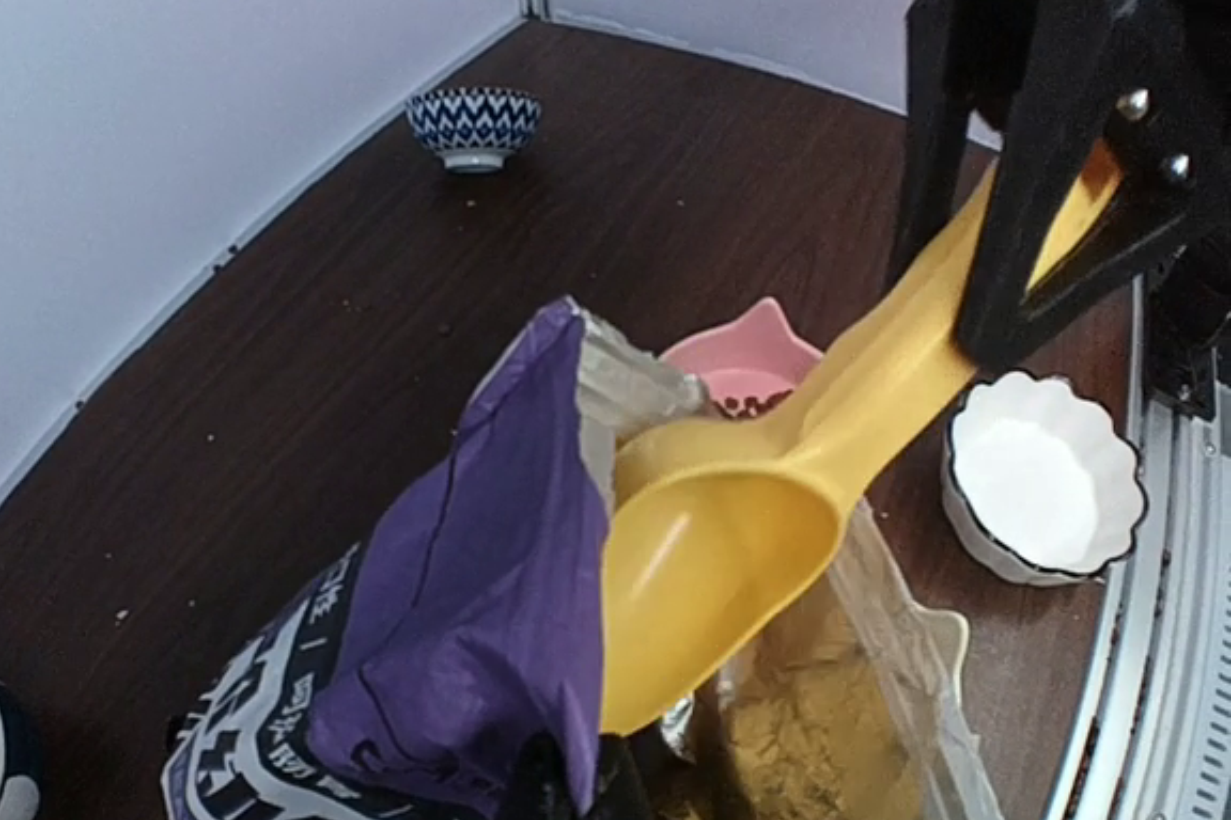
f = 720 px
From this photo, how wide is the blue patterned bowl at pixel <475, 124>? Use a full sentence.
The breadth of the blue patterned bowl at pixel <475, 124> is about 9.9 cm.

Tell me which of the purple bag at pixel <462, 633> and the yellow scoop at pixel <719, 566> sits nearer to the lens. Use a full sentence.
For the purple bag at pixel <462, 633> versus the yellow scoop at pixel <719, 566>, closer to the camera is the purple bag.

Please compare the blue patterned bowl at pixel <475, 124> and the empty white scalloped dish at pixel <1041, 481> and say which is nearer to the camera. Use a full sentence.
Of the blue patterned bowl at pixel <475, 124> and the empty white scalloped dish at pixel <1041, 481>, the shallower in depth is the empty white scalloped dish.

